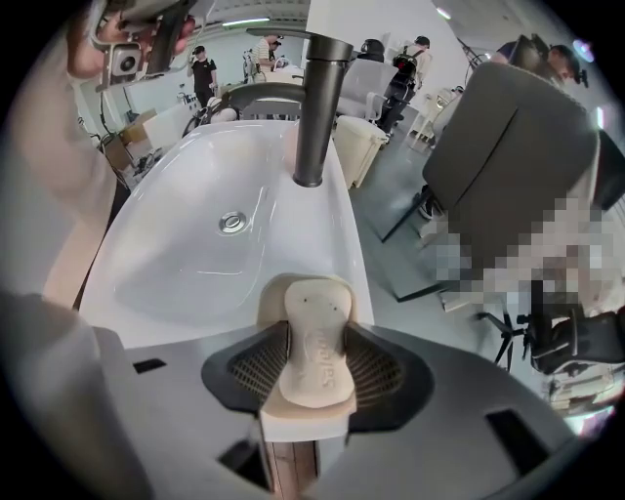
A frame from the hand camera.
Can you estimate how far the surface at (x=420, y=281) is from the surface at (x=251, y=143), in inches? Leave out the unit.
=> 37.8
What's the distance between the surface at (x=367, y=262) and the surface at (x=207, y=209), in inches? Leave out the unit.
=> 26.9
Checking: how far is the surface at (x=297, y=251) from the surface at (x=427, y=236), in inches? Leave out the unit.
=> 40.2
